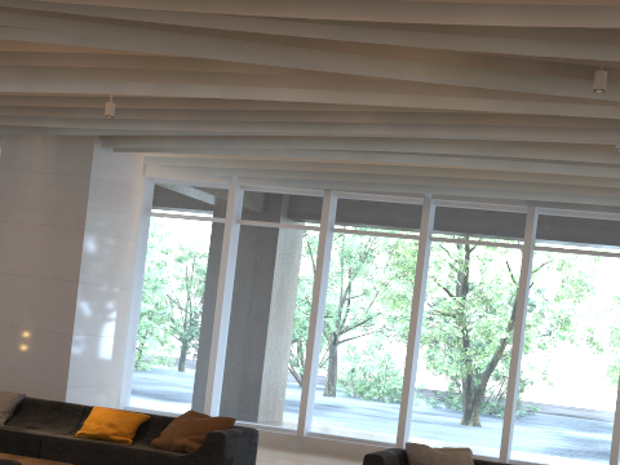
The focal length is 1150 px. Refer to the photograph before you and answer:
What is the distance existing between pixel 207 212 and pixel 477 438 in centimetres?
492

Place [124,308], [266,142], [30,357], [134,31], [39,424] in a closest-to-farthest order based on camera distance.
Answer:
[134,31] → [39,424] → [266,142] → [30,357] → [124,308]

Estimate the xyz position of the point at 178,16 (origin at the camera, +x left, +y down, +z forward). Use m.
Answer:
(0.85, -1.40, 7.73)

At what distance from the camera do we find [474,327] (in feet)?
48.7

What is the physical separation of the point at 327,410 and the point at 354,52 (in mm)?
7997

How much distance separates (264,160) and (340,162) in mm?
1278

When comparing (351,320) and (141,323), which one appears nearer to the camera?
(351,320)

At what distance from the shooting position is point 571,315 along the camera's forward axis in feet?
47.4

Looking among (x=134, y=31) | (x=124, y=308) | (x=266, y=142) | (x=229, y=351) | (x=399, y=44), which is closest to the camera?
(x=399, y=44)

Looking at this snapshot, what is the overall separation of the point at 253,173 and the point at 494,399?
4.42 meters

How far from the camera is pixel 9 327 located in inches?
551

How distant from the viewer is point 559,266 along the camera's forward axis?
14575mm

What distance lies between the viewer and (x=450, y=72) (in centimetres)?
825

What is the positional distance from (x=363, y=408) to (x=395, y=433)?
1.81 feet

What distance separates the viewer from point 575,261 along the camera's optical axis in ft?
47.6

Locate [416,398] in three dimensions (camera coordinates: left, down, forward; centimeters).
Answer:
(-141, 219, 1498)

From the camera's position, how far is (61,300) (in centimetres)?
1381

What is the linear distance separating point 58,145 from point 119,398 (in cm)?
395

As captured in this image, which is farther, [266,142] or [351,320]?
[351,320]

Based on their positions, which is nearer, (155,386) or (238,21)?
(238,21)

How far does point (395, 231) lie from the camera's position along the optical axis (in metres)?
15.3

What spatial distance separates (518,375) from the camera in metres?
14.5

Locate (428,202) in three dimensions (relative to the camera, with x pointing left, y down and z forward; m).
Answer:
(-1.55, -0.39, 15.02)
